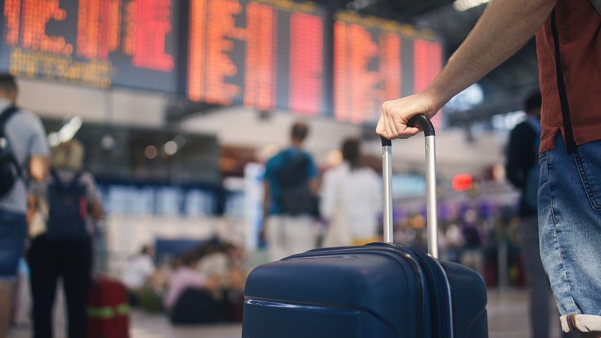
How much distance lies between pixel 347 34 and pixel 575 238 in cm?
480

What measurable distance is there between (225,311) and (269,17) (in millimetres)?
3336

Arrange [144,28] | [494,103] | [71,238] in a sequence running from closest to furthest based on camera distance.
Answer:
1. [71,238]
2. [144,28]
3. [494,103]

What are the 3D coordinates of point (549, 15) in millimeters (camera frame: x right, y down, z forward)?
(416, -257, 981)

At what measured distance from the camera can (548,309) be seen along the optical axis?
3.39 metres

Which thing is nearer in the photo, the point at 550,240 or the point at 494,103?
the point at 550,240

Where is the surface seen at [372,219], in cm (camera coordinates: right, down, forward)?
(60, 42, 488)

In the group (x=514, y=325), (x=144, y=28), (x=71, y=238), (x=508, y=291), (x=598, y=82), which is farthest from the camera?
(x=508, y=291)

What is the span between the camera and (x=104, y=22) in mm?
4391

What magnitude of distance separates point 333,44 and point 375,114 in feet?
2.55

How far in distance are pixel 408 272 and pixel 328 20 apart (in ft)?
15.4

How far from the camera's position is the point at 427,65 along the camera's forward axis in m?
6.02

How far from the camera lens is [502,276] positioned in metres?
9.98

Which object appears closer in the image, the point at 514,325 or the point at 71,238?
the point at 71,238

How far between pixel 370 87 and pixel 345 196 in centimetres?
130

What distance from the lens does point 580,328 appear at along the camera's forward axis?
91cm

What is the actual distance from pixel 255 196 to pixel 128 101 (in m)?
4.04

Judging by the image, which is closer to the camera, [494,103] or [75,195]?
[75,195]

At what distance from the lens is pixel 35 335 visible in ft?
11.7

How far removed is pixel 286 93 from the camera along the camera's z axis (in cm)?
509

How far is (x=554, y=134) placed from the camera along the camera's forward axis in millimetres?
1000

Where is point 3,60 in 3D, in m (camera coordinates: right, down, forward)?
(-2.00, -0.73, 3.96)

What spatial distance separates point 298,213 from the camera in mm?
4863
